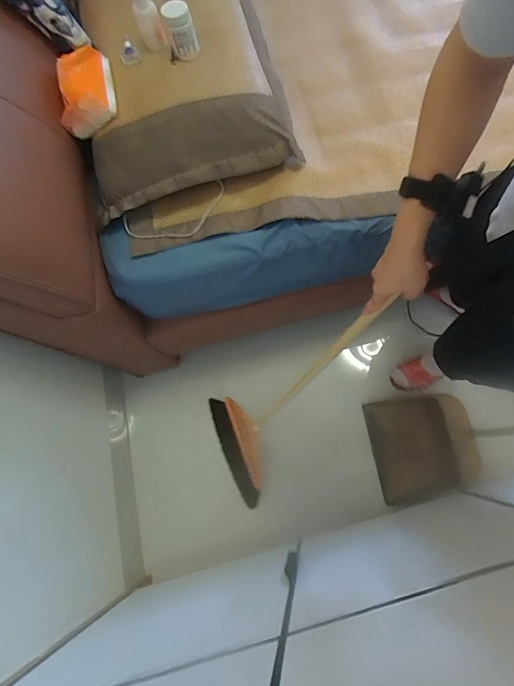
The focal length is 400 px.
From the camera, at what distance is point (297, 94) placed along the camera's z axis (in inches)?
34.63

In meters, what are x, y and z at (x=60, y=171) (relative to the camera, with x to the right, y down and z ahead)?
(-0.362, -0.325, 0.758)

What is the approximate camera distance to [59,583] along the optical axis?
1010 millimetres

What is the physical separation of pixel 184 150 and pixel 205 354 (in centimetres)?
68.5

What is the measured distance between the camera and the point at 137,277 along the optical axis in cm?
80.4

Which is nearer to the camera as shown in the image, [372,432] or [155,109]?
[155,109]

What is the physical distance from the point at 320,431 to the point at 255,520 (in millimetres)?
385

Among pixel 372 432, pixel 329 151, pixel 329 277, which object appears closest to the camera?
pixel 329 151

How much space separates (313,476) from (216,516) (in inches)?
14.23

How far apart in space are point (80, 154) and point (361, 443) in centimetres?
127.5

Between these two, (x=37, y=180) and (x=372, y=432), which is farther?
(x=372, y=432)

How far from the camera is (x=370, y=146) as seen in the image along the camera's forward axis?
815 mm

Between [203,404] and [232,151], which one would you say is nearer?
[232,151]

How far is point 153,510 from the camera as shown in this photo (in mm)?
1205

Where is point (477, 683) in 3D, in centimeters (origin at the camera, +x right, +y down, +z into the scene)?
(18.2, 27.5, 33.7)

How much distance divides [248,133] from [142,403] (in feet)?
2.659

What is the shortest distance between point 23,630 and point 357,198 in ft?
3.647

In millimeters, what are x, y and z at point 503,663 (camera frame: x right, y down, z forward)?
(211, 269, 346)

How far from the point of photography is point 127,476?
1178 millimetres

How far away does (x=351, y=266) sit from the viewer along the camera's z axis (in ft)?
3.038

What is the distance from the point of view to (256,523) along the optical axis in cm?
131.9

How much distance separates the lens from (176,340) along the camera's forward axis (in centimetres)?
108.2

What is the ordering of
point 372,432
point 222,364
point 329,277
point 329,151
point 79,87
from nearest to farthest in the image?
1. point 79,87
2. point 329,151
3. point 329,277
4. point 372,432
5. point 222,364
